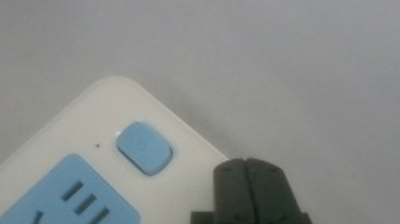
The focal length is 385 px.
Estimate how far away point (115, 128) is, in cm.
12.6
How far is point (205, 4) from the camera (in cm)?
17.8
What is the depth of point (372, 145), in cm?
15.0
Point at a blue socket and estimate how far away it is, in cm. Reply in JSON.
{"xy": [67, 223], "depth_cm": 11.5}
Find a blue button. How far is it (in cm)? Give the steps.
Position in the image: (145, 148)
Edges: (132, 161), (158, 132)
Size in pixels = sqrt((158 - 132)^2 + (161 - 132)^2) = 39 px
Physical size ≈ 1.2 cm
Depth = focal length * physical size / size in pixels = 385 * 1.2 / 39 = 11.8 cm
